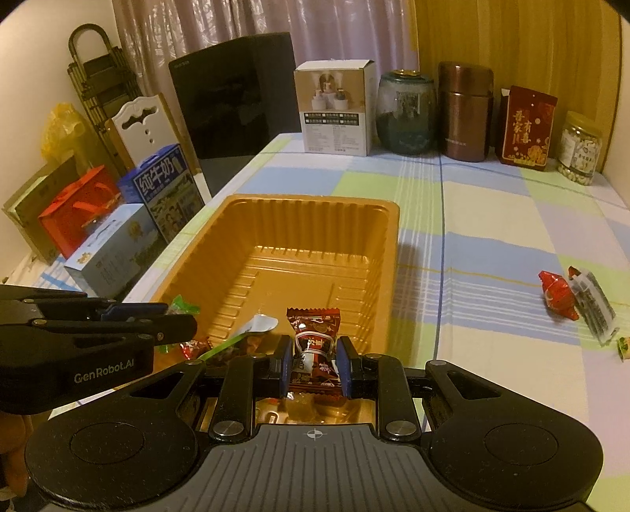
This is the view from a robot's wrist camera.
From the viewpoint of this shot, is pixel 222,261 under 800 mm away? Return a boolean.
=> True
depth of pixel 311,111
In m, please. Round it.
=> 0.51 m
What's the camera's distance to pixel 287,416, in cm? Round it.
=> 22 cm
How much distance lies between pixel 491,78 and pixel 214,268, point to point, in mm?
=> 565 mm
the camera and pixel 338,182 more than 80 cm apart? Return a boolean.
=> False
